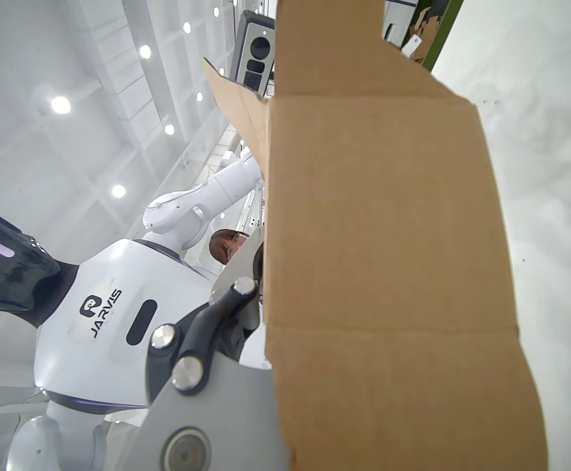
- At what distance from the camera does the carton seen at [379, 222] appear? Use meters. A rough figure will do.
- The depth is 0.06 m.
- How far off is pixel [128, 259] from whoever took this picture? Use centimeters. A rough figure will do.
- Somewhere near 37 cm.
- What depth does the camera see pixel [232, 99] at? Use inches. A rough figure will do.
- Close to 4 in.
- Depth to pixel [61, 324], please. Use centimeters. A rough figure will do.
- About 29 cm.
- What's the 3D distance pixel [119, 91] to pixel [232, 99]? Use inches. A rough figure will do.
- I get 193 in.
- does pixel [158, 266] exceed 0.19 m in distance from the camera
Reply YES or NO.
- YES
